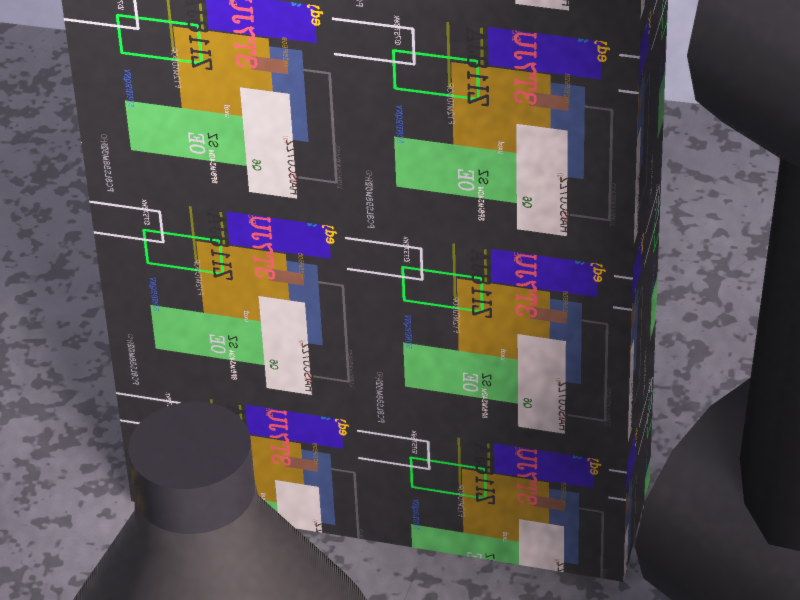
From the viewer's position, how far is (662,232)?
4.005 feet

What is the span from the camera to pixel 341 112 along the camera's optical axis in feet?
3.125

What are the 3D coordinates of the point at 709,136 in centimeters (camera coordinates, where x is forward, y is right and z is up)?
(126.7, 13.7, 7.3)

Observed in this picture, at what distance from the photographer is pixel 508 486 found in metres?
1.054

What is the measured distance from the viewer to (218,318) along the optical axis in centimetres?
103.3

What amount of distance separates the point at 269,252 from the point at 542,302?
0.098 meters

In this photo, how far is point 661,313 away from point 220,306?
23.2cm

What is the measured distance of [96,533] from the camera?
110.2 centimetres

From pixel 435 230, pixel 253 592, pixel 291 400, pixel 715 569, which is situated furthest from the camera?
pixel 291 400

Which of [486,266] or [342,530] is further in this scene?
[342,530]

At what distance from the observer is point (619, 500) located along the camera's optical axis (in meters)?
1.045

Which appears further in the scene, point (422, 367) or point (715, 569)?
point (422, 367)

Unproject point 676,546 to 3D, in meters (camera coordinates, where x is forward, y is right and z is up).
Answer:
(0.873, 0.085, -0.075)

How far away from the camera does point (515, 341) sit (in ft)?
3.292

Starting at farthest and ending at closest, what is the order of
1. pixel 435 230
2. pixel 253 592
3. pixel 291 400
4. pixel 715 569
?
pixel 291 400 > pixel 435 230 > pixel 715 569 > pixel 253 592

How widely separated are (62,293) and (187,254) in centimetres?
20.2

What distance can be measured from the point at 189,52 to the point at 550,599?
261 millimetres

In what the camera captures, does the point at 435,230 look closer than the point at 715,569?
No

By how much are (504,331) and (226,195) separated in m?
0.108

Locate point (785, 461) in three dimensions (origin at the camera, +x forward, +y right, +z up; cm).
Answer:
(82.7, 11.2, -4.7)

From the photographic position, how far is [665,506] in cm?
87.3

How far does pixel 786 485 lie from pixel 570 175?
0.520ft

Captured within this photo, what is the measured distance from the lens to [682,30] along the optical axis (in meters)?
2.627
